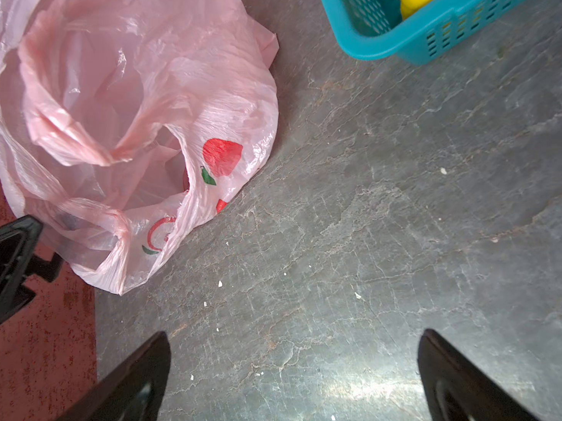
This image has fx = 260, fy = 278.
Check which of the spot at (355,105) and the spot at (493,399) is farther from the camera. Answer: spot at (355,105)
What's the distance from my viewpoint to the spot at (283,33)? In meters, please. Number only. Answer: 0.343
depth of the spot at (101,406)
In meters, please. Number only. Answer: 0.067
